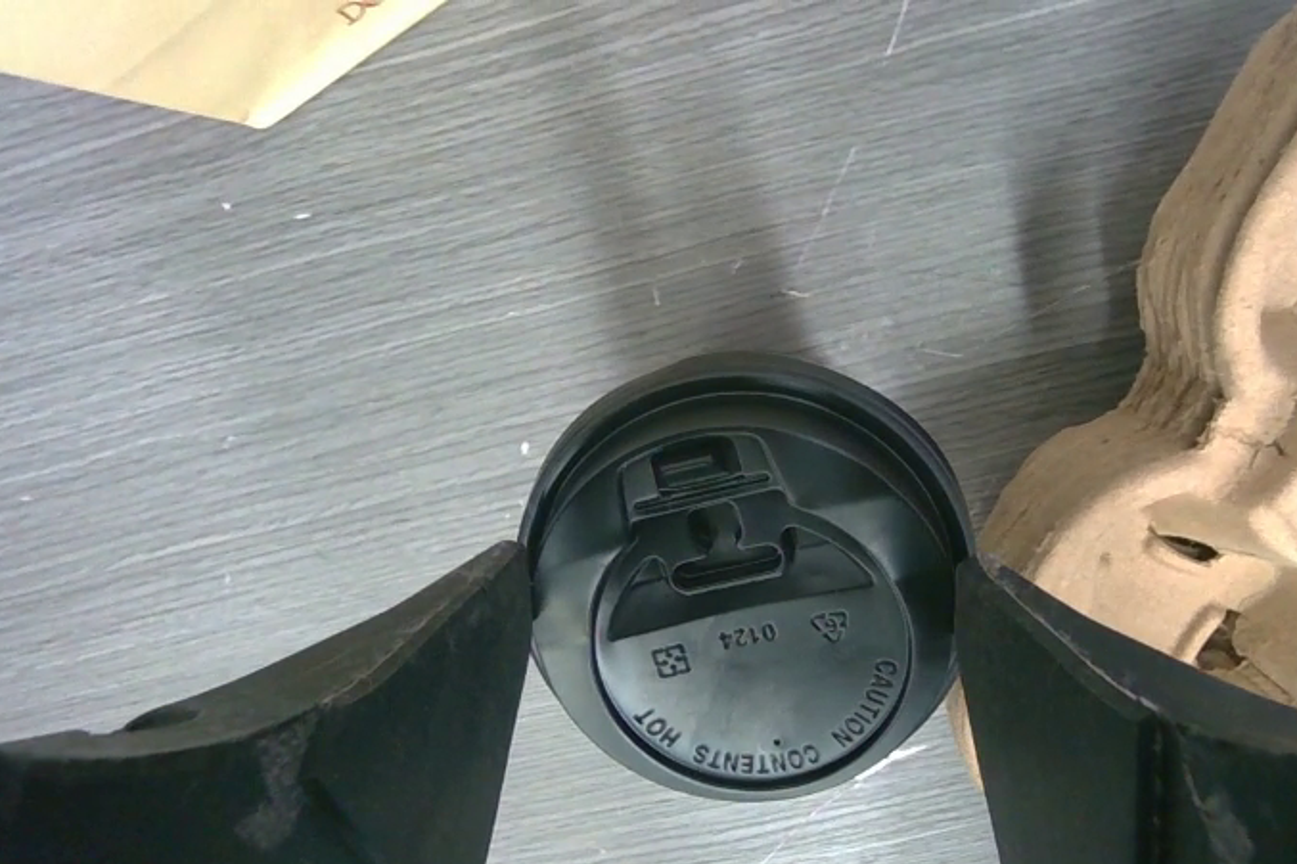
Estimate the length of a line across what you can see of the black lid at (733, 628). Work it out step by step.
True size ~ 8.5 cm
Edge pixels: (710, 796), (772, 357)
Size in the image = sqrt((772 - 710)**2 + (796 - 357)**2) = 443 px
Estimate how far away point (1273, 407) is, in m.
0.178
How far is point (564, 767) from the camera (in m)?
0.297
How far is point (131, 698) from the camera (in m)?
0.289
